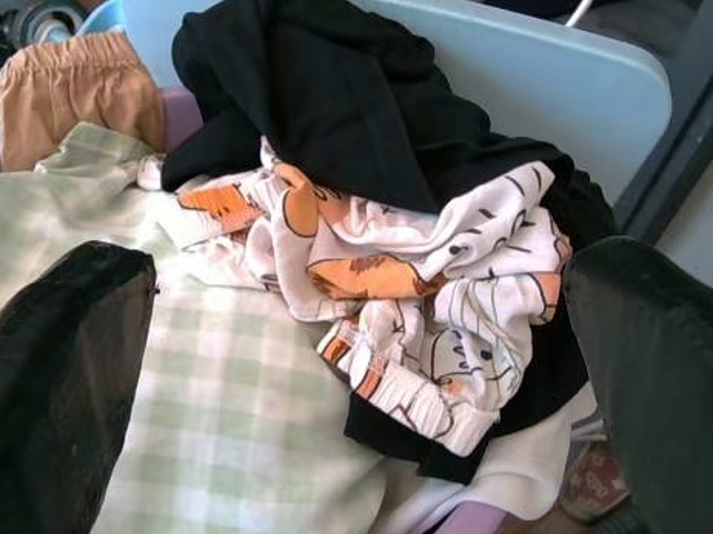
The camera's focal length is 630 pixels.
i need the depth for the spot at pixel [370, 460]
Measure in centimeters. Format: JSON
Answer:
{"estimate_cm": 26.5}
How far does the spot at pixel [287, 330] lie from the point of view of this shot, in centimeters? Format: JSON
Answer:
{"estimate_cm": 27.7}
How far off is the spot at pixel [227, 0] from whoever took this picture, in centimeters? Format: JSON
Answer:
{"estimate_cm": 35.0}
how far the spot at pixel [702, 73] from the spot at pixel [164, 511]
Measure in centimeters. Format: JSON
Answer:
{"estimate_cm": 69.2}
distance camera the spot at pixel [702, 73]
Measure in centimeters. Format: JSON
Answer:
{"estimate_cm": 67.9}
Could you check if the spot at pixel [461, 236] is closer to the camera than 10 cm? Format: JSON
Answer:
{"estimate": false}
